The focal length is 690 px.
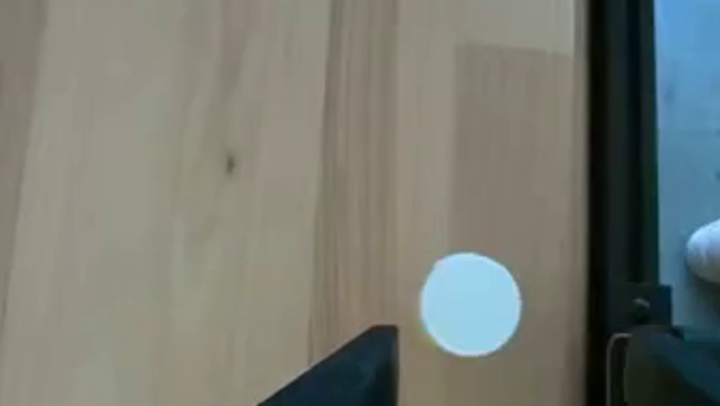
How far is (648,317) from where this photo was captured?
234mm

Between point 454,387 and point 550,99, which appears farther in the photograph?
point 550,99

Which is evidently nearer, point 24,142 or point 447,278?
point 447,278

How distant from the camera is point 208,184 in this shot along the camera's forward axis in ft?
0.81

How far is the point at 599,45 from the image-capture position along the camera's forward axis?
0.881ft

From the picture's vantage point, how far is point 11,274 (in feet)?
0.78

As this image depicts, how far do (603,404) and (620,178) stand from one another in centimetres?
8.4

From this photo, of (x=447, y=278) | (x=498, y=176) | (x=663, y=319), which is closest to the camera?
(x=447, y=278)

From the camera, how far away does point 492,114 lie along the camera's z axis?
25.8 centimetres

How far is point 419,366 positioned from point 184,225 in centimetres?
9.3

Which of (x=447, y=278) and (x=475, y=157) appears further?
(x=475, y=157)

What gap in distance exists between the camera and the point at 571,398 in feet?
0.77

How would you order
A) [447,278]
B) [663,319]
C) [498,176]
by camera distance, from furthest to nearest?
[498,176], [663,319], [447,278]

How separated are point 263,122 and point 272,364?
0.08m

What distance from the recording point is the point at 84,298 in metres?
0.24

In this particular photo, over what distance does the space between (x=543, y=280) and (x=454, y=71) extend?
8.5 cm

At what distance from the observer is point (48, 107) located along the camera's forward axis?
249mm

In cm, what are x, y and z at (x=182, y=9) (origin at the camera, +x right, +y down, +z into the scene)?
(-6.2, -6.8, 26.0)

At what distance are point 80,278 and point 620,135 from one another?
198mm

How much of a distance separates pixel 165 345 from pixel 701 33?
116.0 centimetres

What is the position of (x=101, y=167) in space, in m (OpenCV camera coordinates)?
(-0.085, -0.011, 0.246)

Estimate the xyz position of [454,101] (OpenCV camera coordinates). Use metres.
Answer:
(0.036, -0.038, 0.258)

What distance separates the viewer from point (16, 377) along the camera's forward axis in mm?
230
